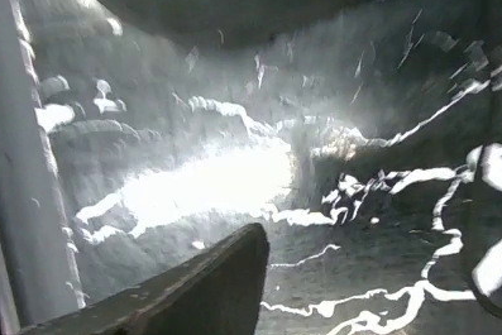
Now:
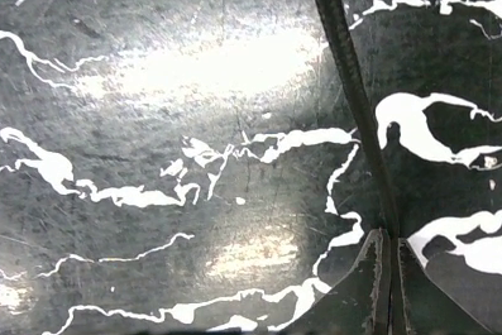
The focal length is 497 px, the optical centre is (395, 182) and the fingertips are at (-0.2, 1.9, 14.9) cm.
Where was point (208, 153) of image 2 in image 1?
[356, 185]
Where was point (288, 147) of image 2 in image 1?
[411, 181]
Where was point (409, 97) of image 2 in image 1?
[495, 145]
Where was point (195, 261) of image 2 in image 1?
[339, 266]
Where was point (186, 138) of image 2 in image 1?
[342, 174]
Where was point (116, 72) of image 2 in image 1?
[302, 130]
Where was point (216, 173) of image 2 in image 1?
[360, 200]
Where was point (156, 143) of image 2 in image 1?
[321, 178]
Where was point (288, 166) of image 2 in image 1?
[410, 194]
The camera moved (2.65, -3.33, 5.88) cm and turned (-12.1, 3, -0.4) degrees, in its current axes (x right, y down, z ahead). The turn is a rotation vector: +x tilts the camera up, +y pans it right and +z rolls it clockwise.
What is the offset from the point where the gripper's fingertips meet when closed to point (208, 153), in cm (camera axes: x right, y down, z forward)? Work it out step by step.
Match in image 1: (356, 185)
Lens distortion: small
With the camera's turn undone = (356, 185) rotated by (12.1, -3, 0.4) degrees = (329, 78)
Shift in x = 329 − 208 = 121 px
Pixels from centre = 329 − 395 = -66 px
Depth = (focal length × move right − pixels from centre × move ahead) / shift = (497 × 2.65 − (-66) × 5.88) / 121 = (1317.05 − (-388.08)) / 121 = 1705.13 / 121 = 14.1 cm
Right of the camera = (x − centre x) × depth / focal length = (208 − 395) × 14.1 / 497 = -5.3 cm
Down from the camera = (y − centre y) × depth / focal length = (153 − 182) × 14.1 / 497 = -0.8 cm
Offset = (right, down, depth) − fingertips = (-5.3, -0.8, 14.1) − (-0.2, 1.9, 14.9) = (-5.1, -2.7, -0.8) cm
Would closing now pinch that exact spot? no
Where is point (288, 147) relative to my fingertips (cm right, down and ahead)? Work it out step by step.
Match in image 1: (411, 181)
Lens distortion: small
With the camera's turn undone = (411, 181) rotated by (12.1, -3, 0.4) degrees = (385, 74)
Shift in x = 385 − 288 = 97 px
Pixels from centre = 385 − 395 = -10 px
Depth = (focal length × move right − pixels from centre × move ahead) / shift = (497 × 2.65 − (-10) × 5.88) / 97 = (1317.05 − (-58.8)) / 97 = 1375.85 / 97 = 14.2 cm
Right of the camera = (x − centre x) × depth / focal length = (288 − 395) × 14.2 / 497 = -3.1 cm
Down from the camera = (y − centre y) × depth / focal length = (147 − 182) × 14.2 / 497 = -1.0 cm
Offset = (right, down, depth) − fingertips = (-3.1, -1.0, 14.2) − (-0.2, 1.9, 14.9) = (-2.9, -2.9, -0.7) cm
Would closing now pinch that exact spot? no
